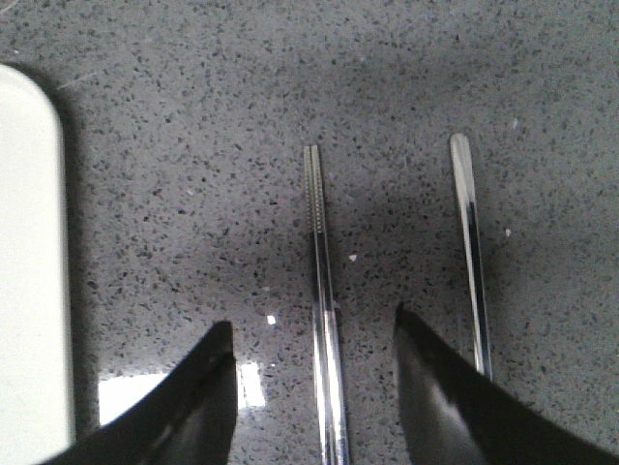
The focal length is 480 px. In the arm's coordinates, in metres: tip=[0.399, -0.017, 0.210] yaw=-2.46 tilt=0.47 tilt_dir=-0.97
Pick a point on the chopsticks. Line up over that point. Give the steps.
Chopsticks: pixel (325, 320)
Going straight down, the gripper lands at: (308, 316)
Offset right in the picture ≈ 0.007 m
Offset up in the picture ≈ -0.002 m
Picture right, in the arm's axes = (cos(yaw), sin(yaw)) = (cos(-2.46), sin(-2.46)) = (-0.777, -0.630)
Picture up, in the arm's axes = (-sin(yaw), cos(yaw)) = (0.630, -0.777)
Move = offset right · picture right + offset up · picture up = 0.007 · (-0.777, -0.630) + (-0.002) · (0.630, -0.777) = (-0.007, -0.003) m
Goal = tip + move = (0.399, -0.017) + (-0.007, -0.003) = (0.392, -0.020) m
Length of the move = √((-0.007)² + (-0.003)²) = 0.008 m
Lined up before moving (within 0.02 m)? 0.008 < 0.02, so yes
